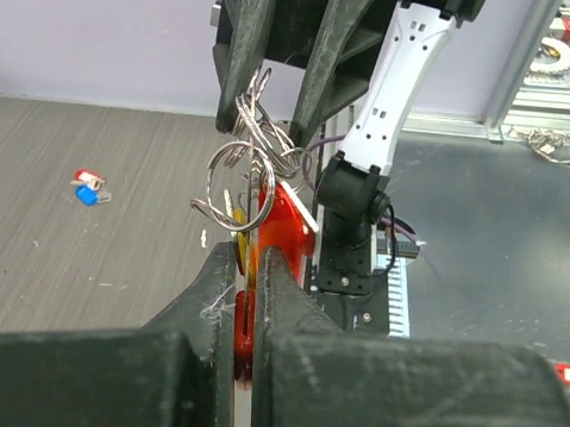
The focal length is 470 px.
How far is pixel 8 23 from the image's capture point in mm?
810

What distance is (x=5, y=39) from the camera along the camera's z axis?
2.745ft

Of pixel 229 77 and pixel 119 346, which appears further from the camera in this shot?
pixel 229 77

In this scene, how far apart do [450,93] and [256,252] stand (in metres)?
0.80

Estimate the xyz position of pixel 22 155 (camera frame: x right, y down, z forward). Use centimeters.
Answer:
(-45.9, -10.2, 77.6)

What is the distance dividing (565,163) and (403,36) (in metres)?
0.45

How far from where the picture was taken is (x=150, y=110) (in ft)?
2.91

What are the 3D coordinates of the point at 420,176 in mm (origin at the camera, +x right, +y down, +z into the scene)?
(219, -60, 774)

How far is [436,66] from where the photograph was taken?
80.2cm

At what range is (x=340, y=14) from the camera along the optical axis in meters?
0.16

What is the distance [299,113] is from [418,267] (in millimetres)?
546

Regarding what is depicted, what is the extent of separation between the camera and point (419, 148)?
81.9cm

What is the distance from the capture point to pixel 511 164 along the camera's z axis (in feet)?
2.62

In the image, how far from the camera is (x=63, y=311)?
1.939ft

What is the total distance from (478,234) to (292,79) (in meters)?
0.41

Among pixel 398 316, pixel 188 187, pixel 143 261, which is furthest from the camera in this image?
pixel 188 187

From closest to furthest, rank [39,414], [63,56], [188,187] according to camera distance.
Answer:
[39,414], [188,187], [63,56]

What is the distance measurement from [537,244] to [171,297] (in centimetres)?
52.2

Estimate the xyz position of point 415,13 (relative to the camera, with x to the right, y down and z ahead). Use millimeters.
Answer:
(143, -219, 513)

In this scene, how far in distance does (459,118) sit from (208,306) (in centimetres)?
86.3

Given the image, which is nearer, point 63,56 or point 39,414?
point 39,414

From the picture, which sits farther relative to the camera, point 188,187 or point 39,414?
point 188,187

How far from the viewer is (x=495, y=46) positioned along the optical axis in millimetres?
768
